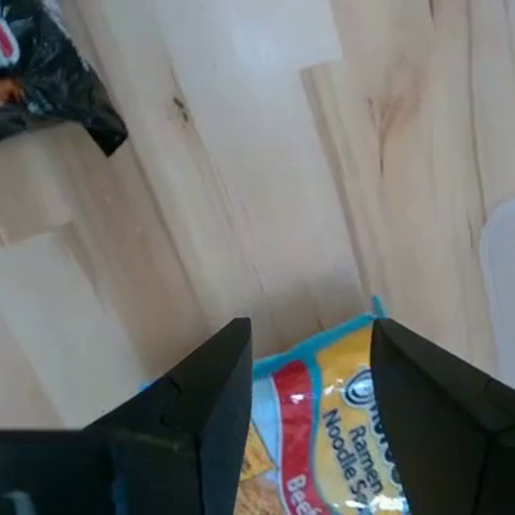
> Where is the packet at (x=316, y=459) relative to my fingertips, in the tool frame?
Right: 0.9 cm; down: 10.2 cm; forward: 6.8 cm
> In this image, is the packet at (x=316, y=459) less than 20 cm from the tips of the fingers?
Yes
